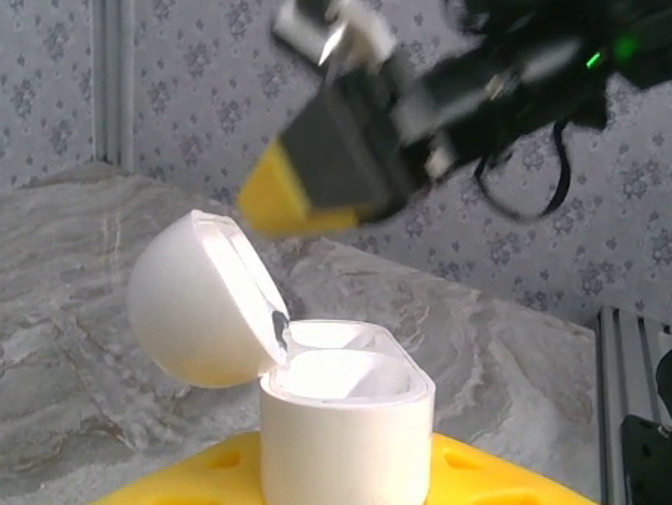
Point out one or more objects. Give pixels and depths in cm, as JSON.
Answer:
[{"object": "charging case", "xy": [342, 477], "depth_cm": 6.2}]

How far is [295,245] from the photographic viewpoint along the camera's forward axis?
71.8 cm

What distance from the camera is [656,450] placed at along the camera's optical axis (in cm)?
46.3

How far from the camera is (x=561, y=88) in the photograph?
0.964 ft

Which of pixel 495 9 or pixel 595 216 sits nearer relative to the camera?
pixel 495 9

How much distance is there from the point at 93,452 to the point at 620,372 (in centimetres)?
50.5

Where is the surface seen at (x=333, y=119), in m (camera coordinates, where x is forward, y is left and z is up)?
(0.251, 0.001, 0.057)

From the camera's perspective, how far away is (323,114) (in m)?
0.25

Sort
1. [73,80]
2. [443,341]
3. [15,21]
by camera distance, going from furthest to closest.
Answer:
[73,80]
[15,21]
[443,341]

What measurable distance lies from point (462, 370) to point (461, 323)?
0.08m

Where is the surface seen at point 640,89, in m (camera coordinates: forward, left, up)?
(0.282, -0.148, 0.079)

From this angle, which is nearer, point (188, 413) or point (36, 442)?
point (36, 442)

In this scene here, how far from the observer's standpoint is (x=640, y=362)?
2.046ft

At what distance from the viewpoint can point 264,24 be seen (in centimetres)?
74.1

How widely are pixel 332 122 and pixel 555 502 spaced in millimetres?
204

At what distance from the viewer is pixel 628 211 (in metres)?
0.67

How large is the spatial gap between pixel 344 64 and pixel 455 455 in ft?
0.86

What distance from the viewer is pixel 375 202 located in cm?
25.1
